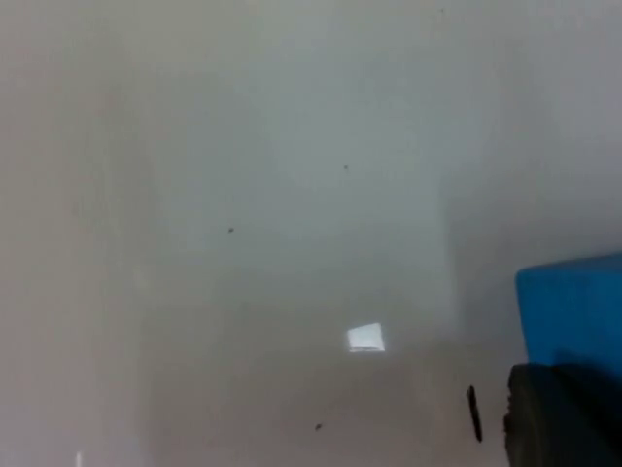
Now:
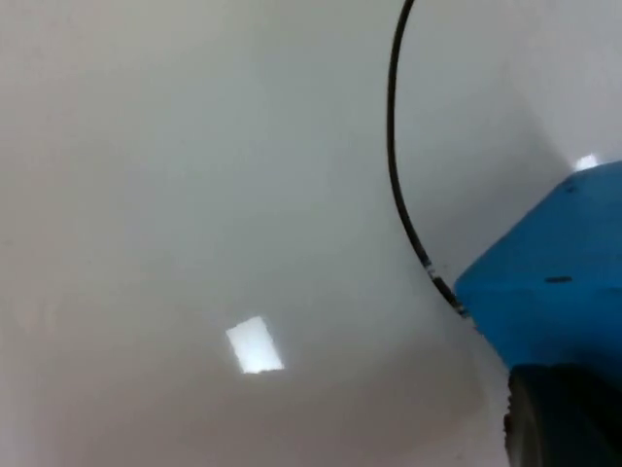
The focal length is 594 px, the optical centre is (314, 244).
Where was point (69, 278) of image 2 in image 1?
[600, 198]
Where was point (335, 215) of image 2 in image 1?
out of view
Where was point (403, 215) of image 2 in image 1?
out of view
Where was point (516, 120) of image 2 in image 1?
out of view
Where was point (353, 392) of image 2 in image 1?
out of view
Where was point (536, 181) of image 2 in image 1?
out of view
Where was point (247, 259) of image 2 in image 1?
out of view
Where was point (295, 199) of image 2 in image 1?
out of view
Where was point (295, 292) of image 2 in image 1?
out of view
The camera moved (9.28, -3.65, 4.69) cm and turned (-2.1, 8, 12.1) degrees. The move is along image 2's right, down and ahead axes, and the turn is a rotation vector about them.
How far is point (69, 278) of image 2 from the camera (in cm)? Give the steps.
Same point in image 1: (600, 198)
Lens distortion: small
With the camera's turn undone = (600, 198) rotated by (2.1, -8, -12.1) degrees = (488, 131)
Parallax in x = 488 - 69 = 419 px
Pixels from centre = 488 - 314 = 174 px
Depth = (focal length * move right - pixels from centre * move ahead) / parallax = (594 * 9.28 - 174 * 4.69) / 419 = (5512.32 - 816.06) / 419 = 4696.26 / 419 = 11.2 cm
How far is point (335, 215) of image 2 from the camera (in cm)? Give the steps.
Same point in image 1: out of view, so can't triangulate
Depth by eye: about 13.6 cm
